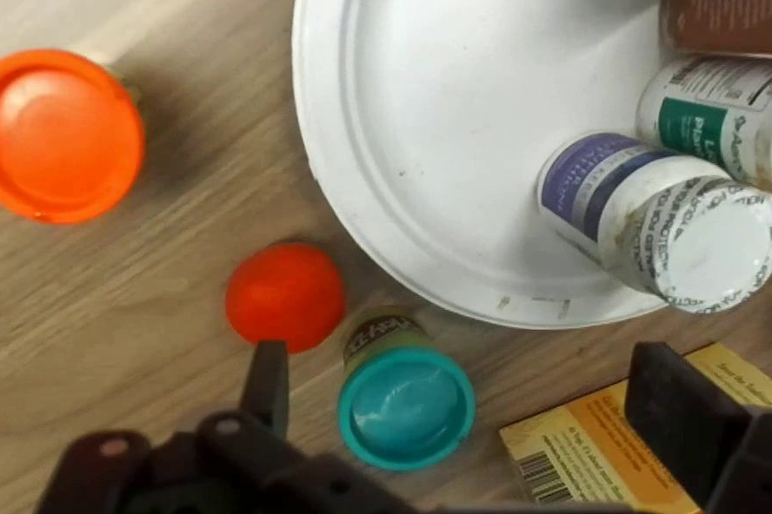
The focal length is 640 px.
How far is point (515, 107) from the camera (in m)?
0.25
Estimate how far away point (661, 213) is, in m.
0.19
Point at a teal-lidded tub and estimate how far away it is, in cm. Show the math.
Pixel: (406, 405)
Endpoints: (345, 444), (441, 351)
Apparent span = sqrt((441 - 345)^2 + (444 - 351)^2) = 134 px
Actual span: about 4.9 cm
Depth = focal length * actual span / apparent span = 640 * 4.9 / 134 = 23.4 cm
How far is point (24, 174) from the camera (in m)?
0.19
